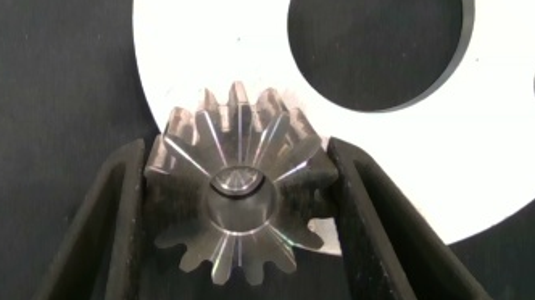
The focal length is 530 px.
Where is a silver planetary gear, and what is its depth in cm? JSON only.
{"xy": [239, 171], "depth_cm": 10.9}
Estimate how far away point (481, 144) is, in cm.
14.8
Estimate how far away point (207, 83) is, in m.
0.148
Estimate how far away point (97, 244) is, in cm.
9.5
